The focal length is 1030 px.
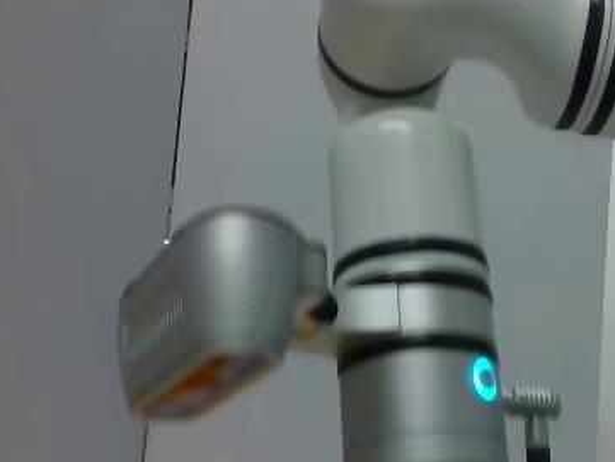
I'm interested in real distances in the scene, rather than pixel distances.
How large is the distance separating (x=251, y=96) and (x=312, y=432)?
0.31 meters

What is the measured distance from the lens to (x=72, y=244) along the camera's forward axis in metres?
0.81

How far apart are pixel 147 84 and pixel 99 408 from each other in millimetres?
278

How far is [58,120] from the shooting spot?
2.589ft

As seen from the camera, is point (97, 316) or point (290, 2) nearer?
point (97, 316)

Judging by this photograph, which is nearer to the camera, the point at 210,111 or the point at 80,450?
the point at 80,450

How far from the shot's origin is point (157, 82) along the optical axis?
0.93m

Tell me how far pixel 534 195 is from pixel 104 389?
411 mm

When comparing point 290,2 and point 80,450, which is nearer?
point 80,450

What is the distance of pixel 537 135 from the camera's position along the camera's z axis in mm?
937

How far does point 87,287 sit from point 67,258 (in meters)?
0.04

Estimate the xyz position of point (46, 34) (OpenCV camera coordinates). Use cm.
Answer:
(-18.7, -14.1, 77.6)

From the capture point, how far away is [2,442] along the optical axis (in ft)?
2.42

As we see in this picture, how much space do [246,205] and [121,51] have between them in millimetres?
174

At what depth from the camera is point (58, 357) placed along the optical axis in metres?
0.80

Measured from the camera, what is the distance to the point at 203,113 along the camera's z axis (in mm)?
965

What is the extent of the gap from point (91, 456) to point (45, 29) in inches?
13.21

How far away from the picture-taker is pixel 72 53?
2.640ft

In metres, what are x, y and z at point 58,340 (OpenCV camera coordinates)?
(-0.188, 0.083, 0.796)

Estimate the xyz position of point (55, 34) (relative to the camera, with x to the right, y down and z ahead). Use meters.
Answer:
(-0.183, -0.143, 0.785)

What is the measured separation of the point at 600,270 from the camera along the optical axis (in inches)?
36.10
